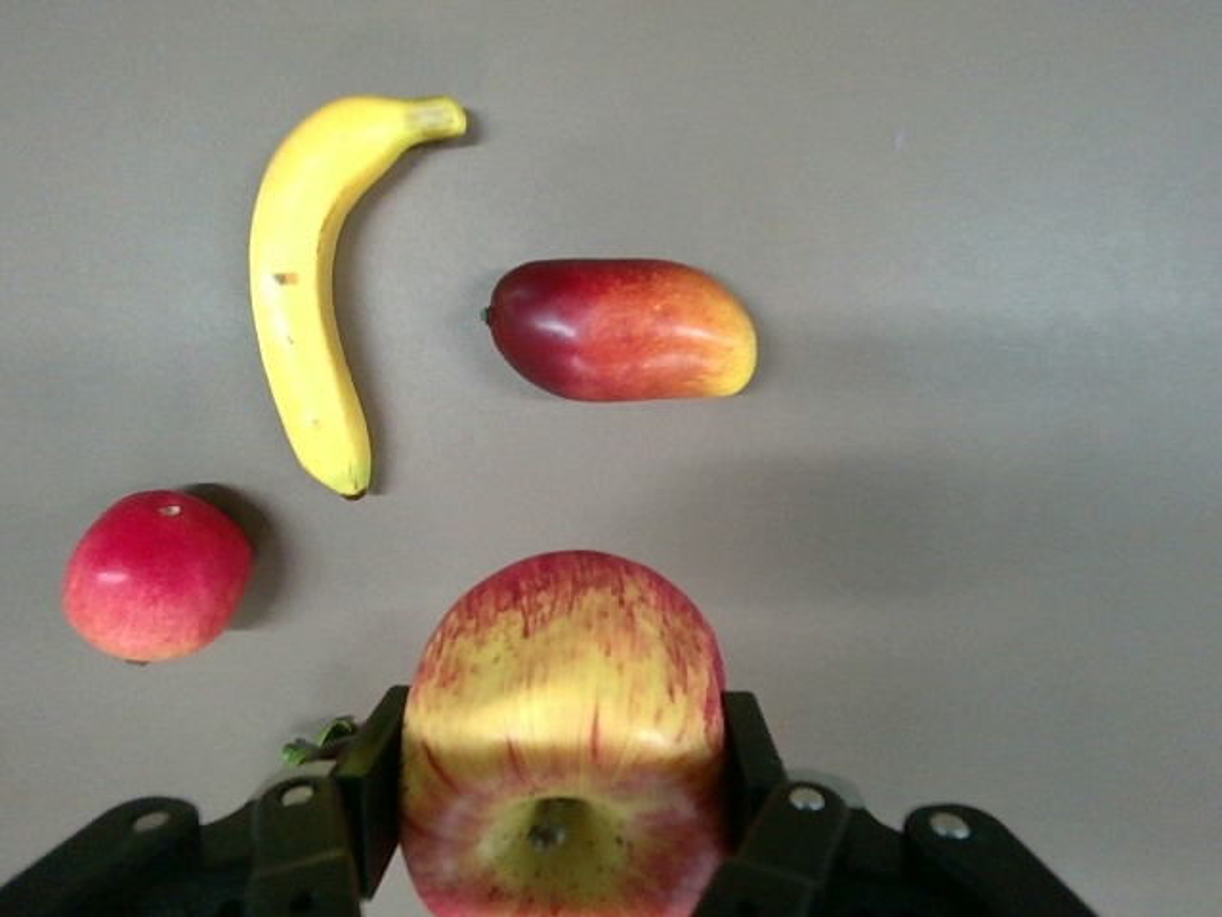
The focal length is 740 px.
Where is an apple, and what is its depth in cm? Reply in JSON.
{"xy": [566, 726], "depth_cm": 12.2}
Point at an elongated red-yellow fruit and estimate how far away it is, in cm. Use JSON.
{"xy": [600, 329], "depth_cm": 31.2}
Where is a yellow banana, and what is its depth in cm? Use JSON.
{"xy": [333, 157], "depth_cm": 32.2}
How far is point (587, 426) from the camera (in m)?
0.374
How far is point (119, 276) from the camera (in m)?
0.361
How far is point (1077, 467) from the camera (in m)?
0.376
